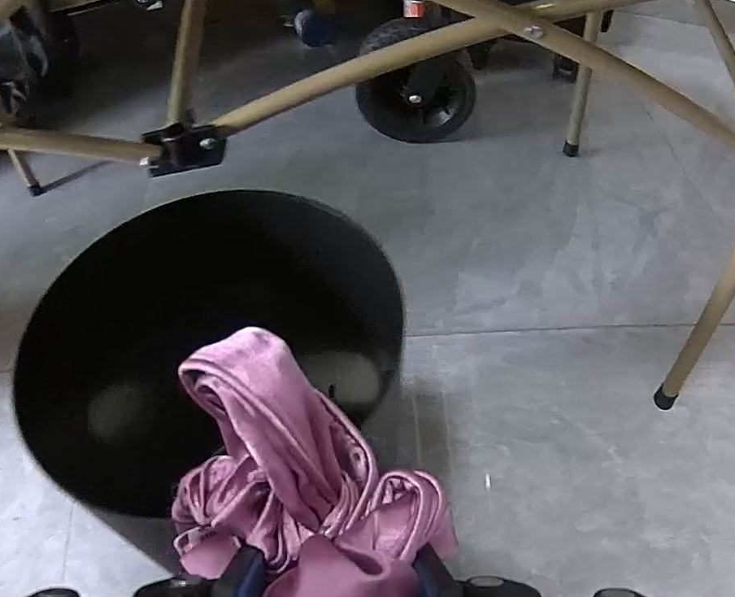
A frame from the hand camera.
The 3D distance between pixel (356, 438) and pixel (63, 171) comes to 0.936 metres.
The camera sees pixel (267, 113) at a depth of 0.340 metres.
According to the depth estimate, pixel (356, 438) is 0.139 metres from the camera.
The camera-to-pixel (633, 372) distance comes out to 0.599 metres.
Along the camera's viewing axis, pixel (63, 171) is 0.895 metres out.
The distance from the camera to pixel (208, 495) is 0.143 metres.
